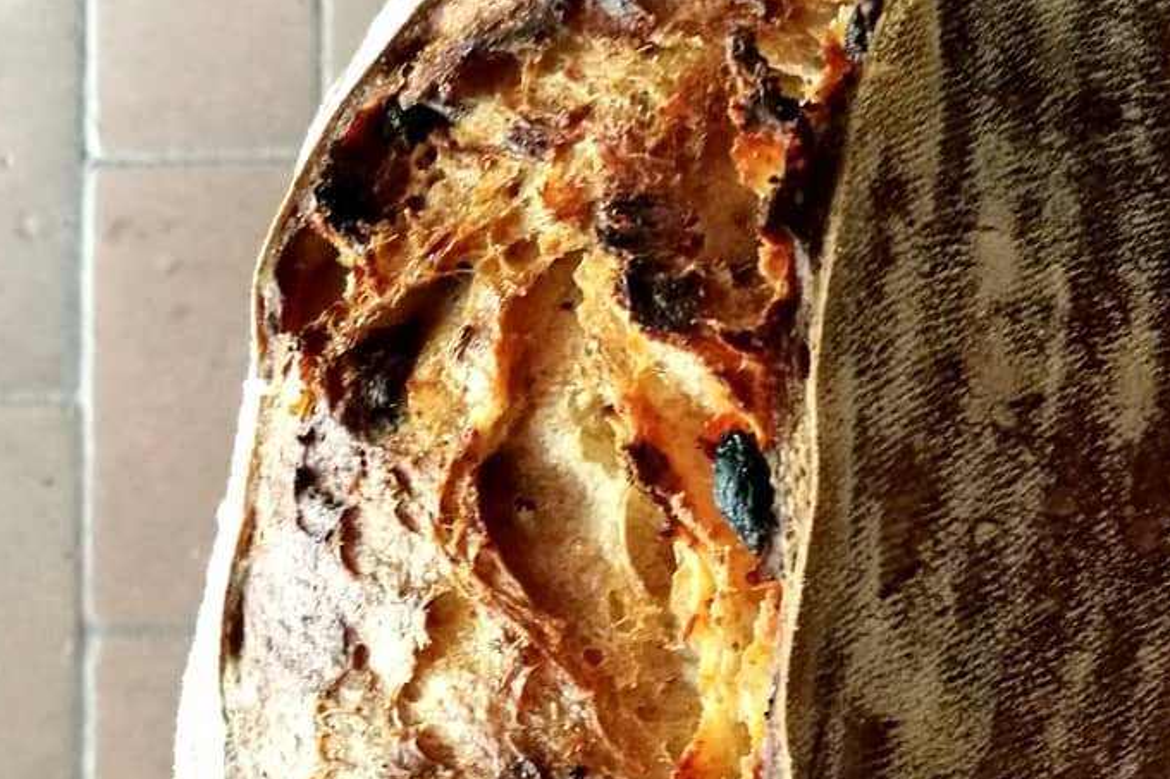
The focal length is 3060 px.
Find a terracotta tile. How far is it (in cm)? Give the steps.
Location: (169, 372)
Edge pixels: (136, 618), (193, 167)
Size in the image = √((193 - 136)² + (618 - 167)²) = 455 px
Physical size ≈ 21.0 cm
Distance from the camera = focal length · physical size / size in the image = 3060 · 21.0 / 455 = 141.2 cm
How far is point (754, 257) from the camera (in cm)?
78.6
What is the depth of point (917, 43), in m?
0.778
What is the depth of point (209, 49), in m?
1.425
